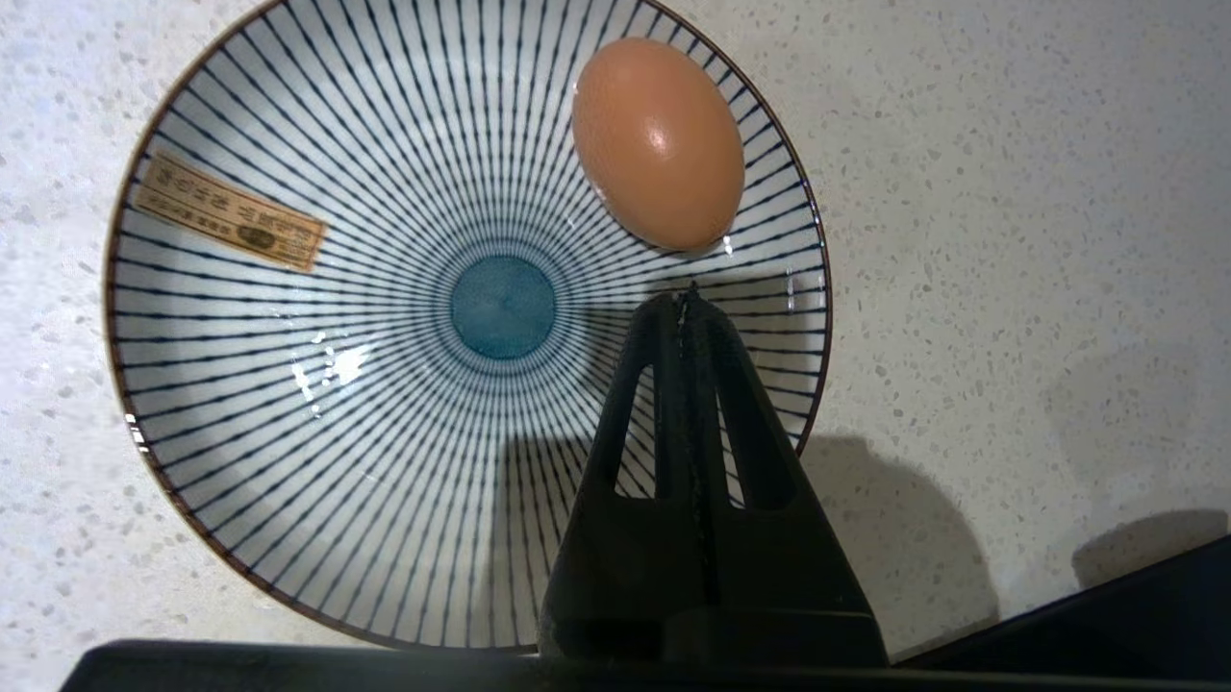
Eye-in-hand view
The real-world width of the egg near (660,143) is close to 4.2 centimetres.
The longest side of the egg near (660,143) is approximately 6.0 centimetres.
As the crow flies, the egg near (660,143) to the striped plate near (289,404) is 11.9 centimetres.
